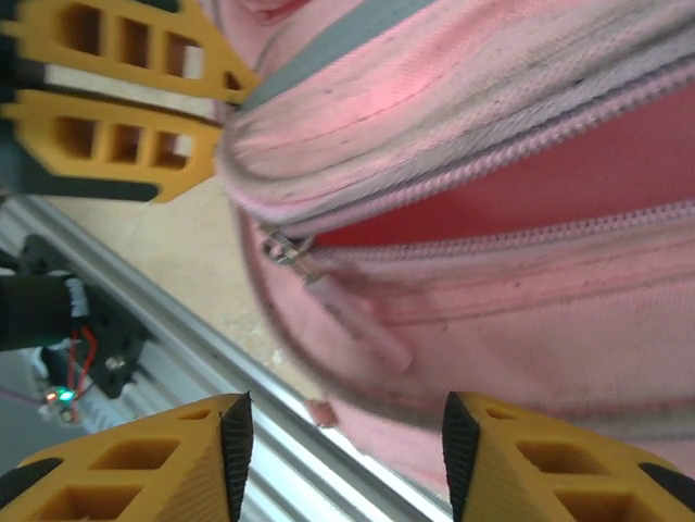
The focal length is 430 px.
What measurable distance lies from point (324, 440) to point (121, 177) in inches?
8.18

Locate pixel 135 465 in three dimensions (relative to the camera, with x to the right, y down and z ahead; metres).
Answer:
(-0.037, 0.036, 0.073)

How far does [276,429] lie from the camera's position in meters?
0.282

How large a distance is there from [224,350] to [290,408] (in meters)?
0.067

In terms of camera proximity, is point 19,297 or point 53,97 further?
point 19,297

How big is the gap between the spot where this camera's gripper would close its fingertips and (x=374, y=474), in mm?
179

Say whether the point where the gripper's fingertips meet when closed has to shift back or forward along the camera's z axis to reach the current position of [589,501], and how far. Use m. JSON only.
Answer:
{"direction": "back", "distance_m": 0.034}

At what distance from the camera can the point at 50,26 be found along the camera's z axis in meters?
0.087

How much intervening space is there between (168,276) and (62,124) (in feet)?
0.830

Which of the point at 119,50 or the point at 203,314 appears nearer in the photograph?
the point at 119,50

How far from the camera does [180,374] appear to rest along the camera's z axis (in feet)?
1.071

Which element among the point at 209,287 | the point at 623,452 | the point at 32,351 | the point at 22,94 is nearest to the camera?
the point at 623,452

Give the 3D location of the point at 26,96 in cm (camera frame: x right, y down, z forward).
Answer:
(-6.9, -3.5, 8.9)

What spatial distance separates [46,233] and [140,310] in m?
0.162

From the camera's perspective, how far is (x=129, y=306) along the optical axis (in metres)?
0.357

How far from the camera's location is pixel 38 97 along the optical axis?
9.0cm

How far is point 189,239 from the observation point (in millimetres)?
328

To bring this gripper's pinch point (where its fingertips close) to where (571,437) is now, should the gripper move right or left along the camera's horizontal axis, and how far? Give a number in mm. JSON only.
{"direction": "right", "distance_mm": 37}

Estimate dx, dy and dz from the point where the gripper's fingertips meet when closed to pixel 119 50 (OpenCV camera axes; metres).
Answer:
(-0.054, -0.084, 0.003)

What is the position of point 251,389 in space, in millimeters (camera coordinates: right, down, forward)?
(-68, 90, 292)

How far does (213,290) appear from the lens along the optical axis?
31.3cm

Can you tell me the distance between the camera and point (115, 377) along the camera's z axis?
350mm

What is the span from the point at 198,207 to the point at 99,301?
12.9 centimetres

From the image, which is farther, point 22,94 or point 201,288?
point 201,288

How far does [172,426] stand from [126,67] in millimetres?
81

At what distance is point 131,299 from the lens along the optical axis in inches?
14.02

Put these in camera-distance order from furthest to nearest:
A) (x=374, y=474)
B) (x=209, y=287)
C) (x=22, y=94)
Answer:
1. (x=209, y=287)
2. (x=374, y=474)
3. (x=22, y=94)
